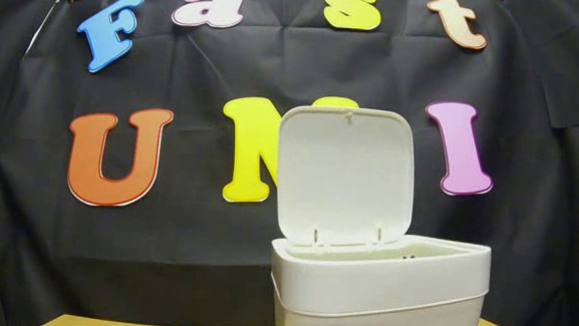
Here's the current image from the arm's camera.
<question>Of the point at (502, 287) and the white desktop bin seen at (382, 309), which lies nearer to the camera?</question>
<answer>The white desktop bin seen at (382, 309), by the look of it.</answer>
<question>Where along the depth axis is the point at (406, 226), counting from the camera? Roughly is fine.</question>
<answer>404mm or so.</answer>
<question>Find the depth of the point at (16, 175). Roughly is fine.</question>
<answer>Depth: 629mm.</answer>
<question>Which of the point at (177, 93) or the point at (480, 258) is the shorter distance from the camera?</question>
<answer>The point at (480, 258).</answer>
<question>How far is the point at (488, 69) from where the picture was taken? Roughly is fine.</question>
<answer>Approximately 849mm.</answer>
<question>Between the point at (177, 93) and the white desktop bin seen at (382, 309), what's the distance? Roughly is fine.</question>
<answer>approx 778mm</answer>
